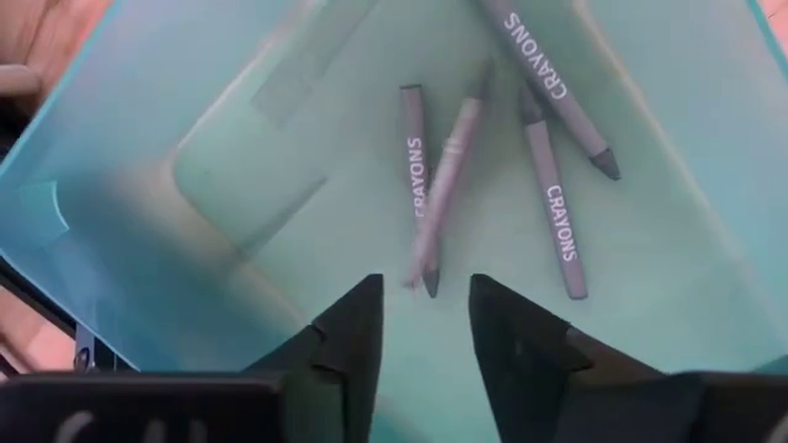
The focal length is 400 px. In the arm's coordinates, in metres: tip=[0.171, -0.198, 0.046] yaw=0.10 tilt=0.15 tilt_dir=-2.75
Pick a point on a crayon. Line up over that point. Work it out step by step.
Crayon: pixel (442, 196)
Going straight down, the gripper lands at: (443, 213)
Gap right in the image: about 0.000 m
Gap up in the image: about 0.008 m
Image right, in the arm's axes = (cos(yaw), sin(yaw)) = (cos(0.10), sin(0.10)) = (0.995, 0.100)
Image up, in the arm's axes = (-sin(yaw), cos(yaw)) = (-0.100, 0.995)
Move = gap right * image right + gap up * image up = 0.000 * (0.995, 0.100) + 0.008 * (-0.100, 0.995) = (-0.001, 0.008) m
Target = tip + move = (0.171, -0.198) + (-0.001, 0.008) = (0.170, -0.190) m
Distance to move = sqrt((-0.001)^2 + 0.008^2) = 0.008 m
Lined up before the move (within 0.02 m)? 0.008 < 0.02, so yes
